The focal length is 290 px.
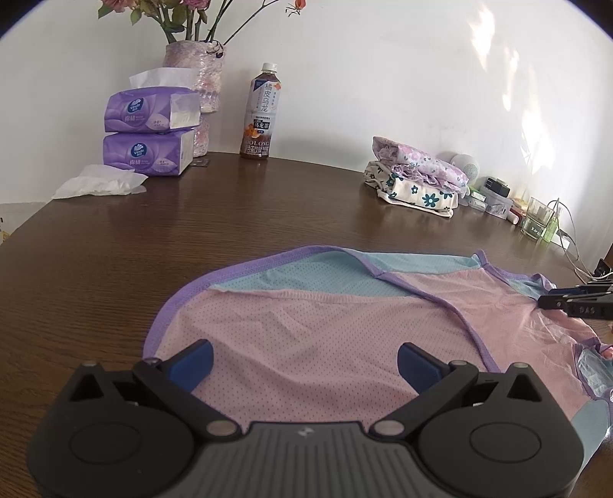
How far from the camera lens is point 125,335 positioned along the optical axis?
0.151m

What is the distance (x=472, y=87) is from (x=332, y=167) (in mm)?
473

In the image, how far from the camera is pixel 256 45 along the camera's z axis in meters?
0.454

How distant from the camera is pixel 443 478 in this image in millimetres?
40

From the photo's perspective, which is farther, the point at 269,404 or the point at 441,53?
the point at 441,53

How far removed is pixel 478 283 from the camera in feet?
0.963

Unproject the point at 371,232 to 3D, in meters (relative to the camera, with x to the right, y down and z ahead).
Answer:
(0.082, -0.057, 0.351)

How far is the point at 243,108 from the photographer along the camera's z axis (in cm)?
53.3

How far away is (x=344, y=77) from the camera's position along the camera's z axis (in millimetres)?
524

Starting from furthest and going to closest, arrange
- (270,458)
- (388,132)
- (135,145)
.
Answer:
1. (388,132)
2. (135,145)
3. (270,458)

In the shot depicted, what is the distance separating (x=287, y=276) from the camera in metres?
0.232

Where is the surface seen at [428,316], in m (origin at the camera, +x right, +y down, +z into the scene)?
(0.103, 0.033, 0.224)

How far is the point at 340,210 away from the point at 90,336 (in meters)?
0.340

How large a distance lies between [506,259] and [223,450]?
20.21 inches

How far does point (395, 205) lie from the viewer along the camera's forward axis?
0.474 meters

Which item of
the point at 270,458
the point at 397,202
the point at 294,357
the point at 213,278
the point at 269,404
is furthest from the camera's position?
the point at 397,202

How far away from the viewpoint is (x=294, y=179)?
18.85 inches

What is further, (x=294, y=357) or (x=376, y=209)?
(x=376, y=209)

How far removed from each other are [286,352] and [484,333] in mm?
181

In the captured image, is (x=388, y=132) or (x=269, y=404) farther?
(x=388, y=132)

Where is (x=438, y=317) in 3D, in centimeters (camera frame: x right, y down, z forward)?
(11.3, 3.4, 22.6)

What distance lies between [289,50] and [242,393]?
0.646 meters

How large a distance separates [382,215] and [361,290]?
0.218 m
